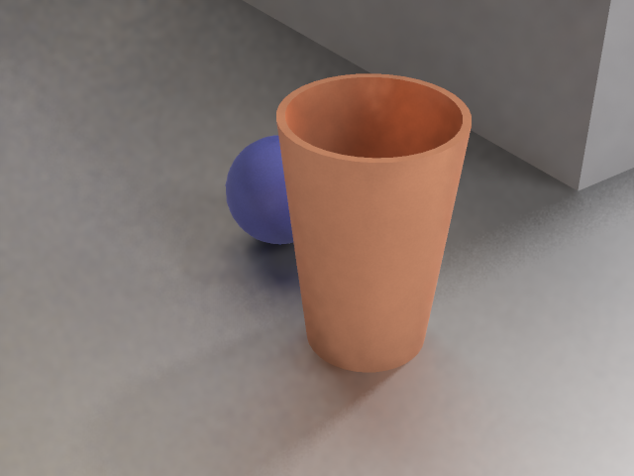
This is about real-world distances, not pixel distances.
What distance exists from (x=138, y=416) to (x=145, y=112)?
0.786ft

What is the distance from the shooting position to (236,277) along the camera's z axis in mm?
416

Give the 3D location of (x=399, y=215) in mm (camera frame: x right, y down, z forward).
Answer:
(27, -7, 320)

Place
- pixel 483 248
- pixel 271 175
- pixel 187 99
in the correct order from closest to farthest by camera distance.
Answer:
pixel 271 175
pixel 483 248
pixel 187 99

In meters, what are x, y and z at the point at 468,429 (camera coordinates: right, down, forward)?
(0.053, 0.067, 0.342)

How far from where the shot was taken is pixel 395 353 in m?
0.363

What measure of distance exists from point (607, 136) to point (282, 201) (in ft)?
0.551

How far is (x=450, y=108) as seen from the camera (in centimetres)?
34.4

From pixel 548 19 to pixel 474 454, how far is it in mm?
220

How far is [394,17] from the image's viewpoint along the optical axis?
551 millimetres

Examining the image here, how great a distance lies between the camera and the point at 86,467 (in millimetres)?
327

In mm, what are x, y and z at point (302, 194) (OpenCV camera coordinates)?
(-5, -14, 328)

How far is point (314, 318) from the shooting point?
0.362 m

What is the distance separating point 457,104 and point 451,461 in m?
0.121

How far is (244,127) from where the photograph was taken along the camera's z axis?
1.738 feet

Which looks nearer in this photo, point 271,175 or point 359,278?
point 359,278

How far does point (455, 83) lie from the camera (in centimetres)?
52.6

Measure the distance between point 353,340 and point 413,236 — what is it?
0.167ft

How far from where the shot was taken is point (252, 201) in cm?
41.0

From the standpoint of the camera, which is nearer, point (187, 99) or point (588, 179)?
point (588, 179)

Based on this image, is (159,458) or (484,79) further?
(484,79)

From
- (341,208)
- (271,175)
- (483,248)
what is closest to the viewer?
(341,208)

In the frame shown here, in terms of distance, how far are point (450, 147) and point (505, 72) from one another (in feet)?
0.630
